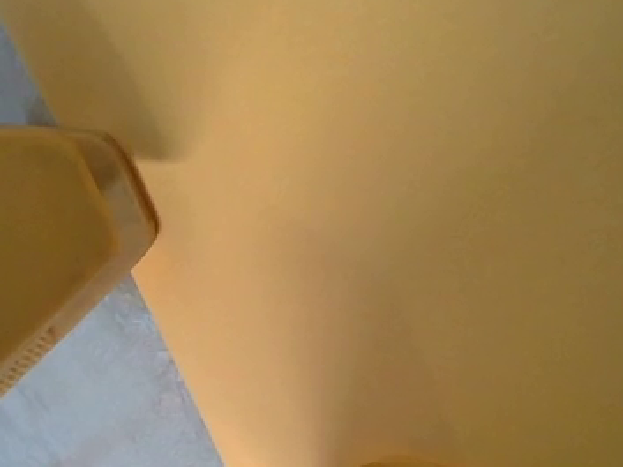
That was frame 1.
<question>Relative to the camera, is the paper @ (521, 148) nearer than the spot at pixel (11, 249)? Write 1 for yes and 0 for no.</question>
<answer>1</answer>
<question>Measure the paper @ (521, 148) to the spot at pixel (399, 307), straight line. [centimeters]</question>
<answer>2.1 centimeters.</answer>
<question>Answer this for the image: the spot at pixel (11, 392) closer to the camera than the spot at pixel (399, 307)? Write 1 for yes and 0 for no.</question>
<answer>0</answer>
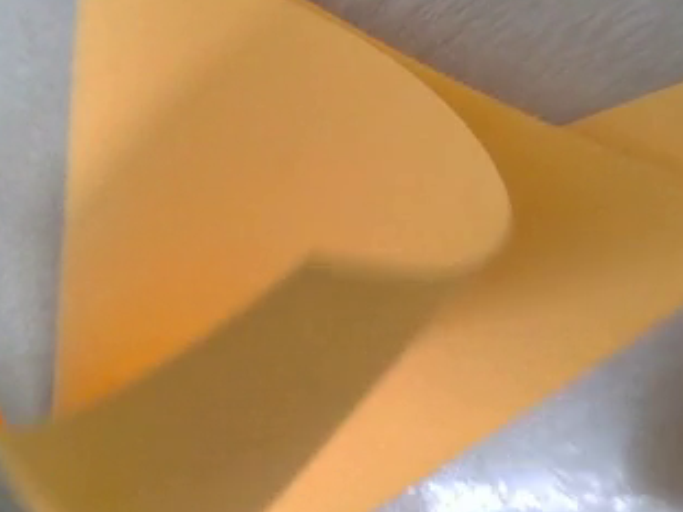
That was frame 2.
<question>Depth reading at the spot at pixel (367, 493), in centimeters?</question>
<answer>11.8 centimeters.</answer>
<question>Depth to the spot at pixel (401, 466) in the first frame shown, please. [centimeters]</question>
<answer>7.2 centimeters.</answer>
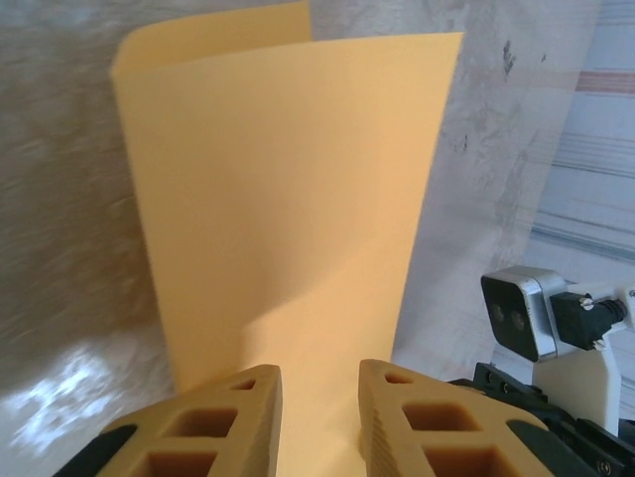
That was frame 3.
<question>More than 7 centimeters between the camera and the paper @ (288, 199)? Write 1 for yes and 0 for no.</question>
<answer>1</answer>
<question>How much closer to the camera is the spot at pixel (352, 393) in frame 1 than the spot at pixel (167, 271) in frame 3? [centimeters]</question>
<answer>2.6 centimeters.</answer>
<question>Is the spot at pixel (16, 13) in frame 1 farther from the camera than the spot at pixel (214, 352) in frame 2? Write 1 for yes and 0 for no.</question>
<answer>0</answer>
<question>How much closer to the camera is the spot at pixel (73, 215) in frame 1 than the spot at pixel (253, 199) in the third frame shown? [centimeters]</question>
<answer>3.9 centimeters.</answer>
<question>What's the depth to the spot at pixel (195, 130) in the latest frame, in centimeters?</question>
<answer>9.1 centimeters.</answer>
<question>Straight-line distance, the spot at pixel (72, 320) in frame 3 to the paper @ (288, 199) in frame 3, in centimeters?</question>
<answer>6.6 centimeters.</answer>
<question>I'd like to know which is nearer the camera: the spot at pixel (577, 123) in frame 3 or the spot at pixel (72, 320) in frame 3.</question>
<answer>The spot at pixel (72, 320) in frame 3.</answer>
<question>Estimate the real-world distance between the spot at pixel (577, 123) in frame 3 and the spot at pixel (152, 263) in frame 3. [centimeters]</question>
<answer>62.7 centimeters.</answer>
